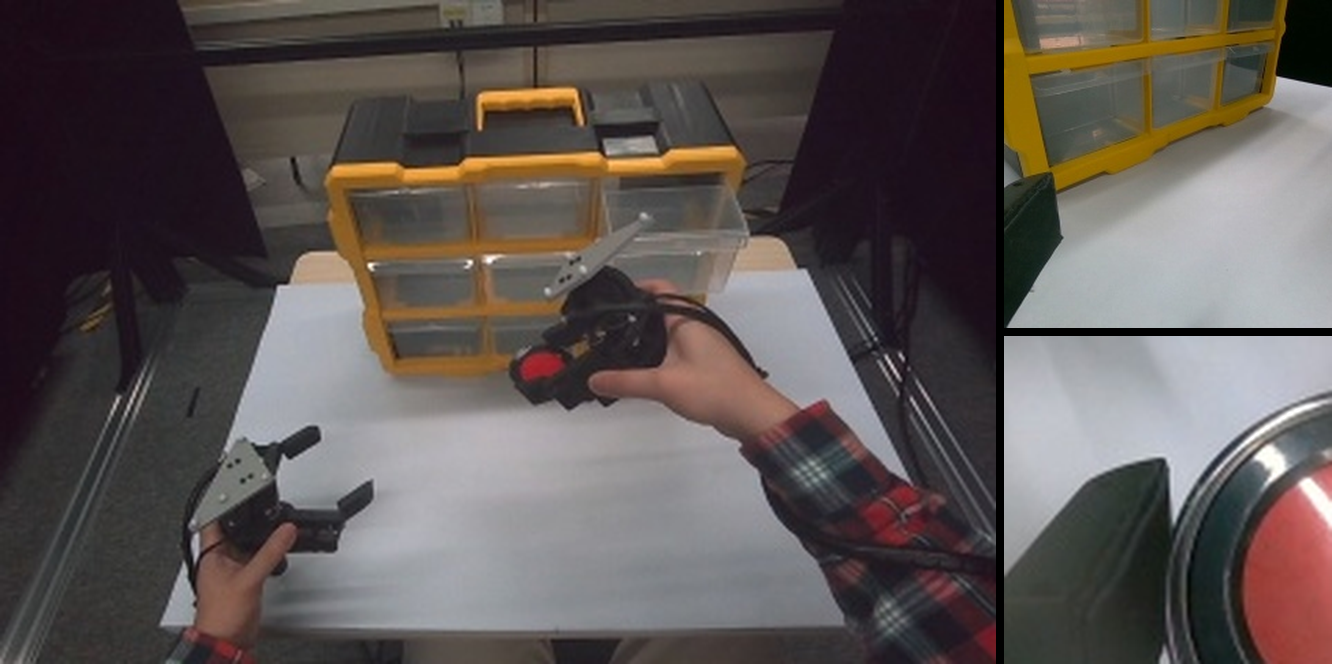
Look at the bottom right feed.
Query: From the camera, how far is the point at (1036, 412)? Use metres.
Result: 0.36 metres
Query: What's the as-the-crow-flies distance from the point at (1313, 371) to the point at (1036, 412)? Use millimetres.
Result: 131 millimetres
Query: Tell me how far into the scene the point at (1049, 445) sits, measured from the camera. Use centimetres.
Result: 35 centimetres
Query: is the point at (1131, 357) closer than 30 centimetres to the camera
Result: no
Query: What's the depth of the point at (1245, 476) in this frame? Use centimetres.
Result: 9 centimetres
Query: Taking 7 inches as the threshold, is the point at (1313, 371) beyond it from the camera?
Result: yes
